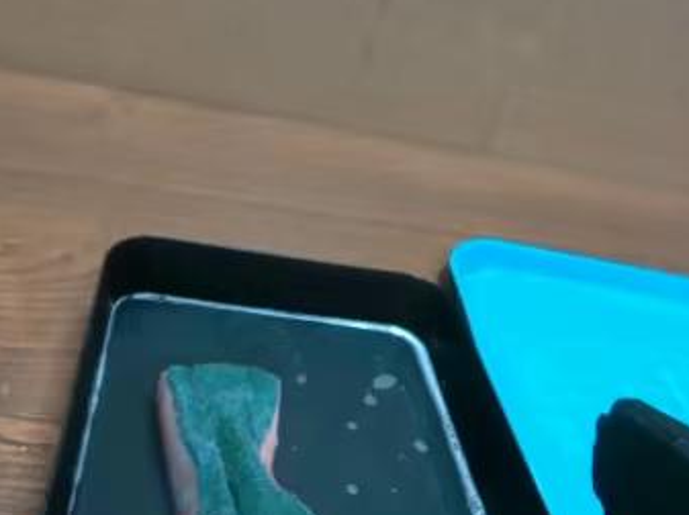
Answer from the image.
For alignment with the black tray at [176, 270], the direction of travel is left.
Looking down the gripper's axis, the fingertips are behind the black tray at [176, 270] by 23.0 cm.
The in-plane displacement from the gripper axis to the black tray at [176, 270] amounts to 5.3 cm left and 12.1 cm down.
